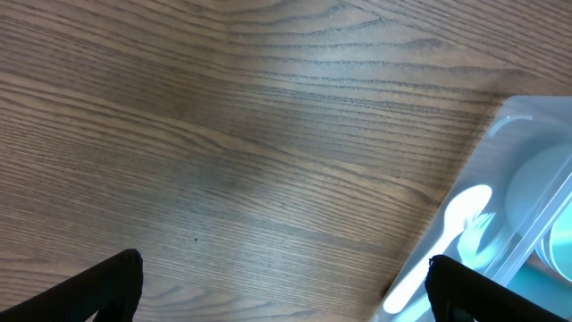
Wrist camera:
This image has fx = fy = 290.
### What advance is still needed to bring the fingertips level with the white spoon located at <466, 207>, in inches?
6.0 inches

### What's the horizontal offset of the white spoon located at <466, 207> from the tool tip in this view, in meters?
right: 0.167 meters

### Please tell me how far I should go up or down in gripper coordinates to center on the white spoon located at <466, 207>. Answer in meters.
down: 0.084 meters

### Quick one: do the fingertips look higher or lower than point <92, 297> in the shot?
higher

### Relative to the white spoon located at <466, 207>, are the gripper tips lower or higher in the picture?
lower

